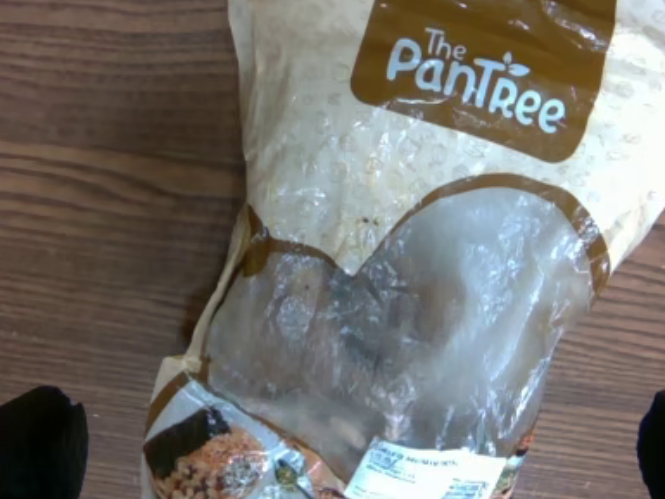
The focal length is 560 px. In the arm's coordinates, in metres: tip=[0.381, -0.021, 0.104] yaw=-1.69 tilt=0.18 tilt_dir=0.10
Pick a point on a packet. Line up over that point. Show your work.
Packet: pixel (489, 82)
Going straight down, the gripper lands at: (353, 267)
Error right in the image ~ 0.038 m
Error up in the image ~ 0.054 m
Image right, in the arm's axes = (cos(yaw), sin(yaw)) = (cos(-1.69), sin(-1.69)) = (-0.119, -0.993)
Image up, in the arm's axes = (-sin(yaw), cos(yaw)) = (0.993, -0.119)
Move = error right * image right + error up * image up = 0.038 * (-0.119, -0.993) + 0.054 * (0.993, -0.119) = (0.049, -0.044) m
Target = tip + move = (0.381, -0.021) + (0.049, -0.044) = (0.430, -0.065) m
Distance to move = sqrt(0.049**2 + (-0.044)**2) = 0.066 m
Lined up before moving (within 0.02 m)? 0.066 >= 0.02, so no
